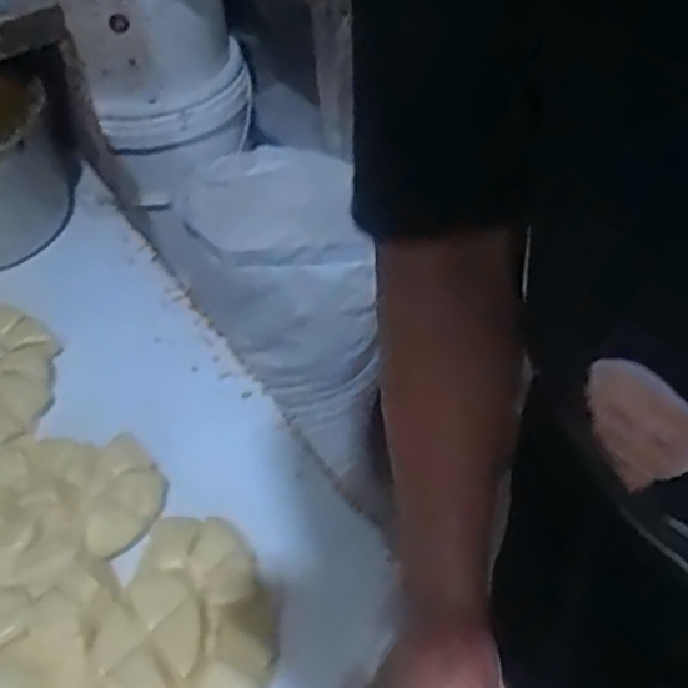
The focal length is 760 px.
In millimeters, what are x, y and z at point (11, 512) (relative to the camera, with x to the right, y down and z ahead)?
(-270, 137, 595)

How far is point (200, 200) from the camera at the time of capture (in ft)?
4.03

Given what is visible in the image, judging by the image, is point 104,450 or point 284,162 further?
point 284,162

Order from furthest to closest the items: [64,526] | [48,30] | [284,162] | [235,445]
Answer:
[284,162], [48,30], [235,445], [64,526]

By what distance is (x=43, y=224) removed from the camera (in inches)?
34.38

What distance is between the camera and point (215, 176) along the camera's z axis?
126.5cm

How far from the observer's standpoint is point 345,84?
3.784 feet

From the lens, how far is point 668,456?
33.5 centimetres

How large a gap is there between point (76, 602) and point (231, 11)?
1.07 metres

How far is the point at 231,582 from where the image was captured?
55.2 centimetres

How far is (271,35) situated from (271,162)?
0.30 m

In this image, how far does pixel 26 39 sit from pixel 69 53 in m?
0.05

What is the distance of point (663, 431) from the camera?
1.061 feet

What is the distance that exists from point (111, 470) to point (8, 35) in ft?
1.58

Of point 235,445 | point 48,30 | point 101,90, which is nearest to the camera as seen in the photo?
point 235,445

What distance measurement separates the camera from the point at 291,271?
3.641 feet

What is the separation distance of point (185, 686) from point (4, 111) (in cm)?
72.3

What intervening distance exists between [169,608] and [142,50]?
932mm

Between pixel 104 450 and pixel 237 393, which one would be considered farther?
pixel 237 393

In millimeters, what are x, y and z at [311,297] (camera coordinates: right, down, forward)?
(-50, -67, 1132)

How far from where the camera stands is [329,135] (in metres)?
1.22

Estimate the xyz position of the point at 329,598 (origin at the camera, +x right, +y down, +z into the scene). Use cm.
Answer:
(-1.3, 21.9, 63.6)

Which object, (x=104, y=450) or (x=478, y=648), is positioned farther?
(x=104, y=450)
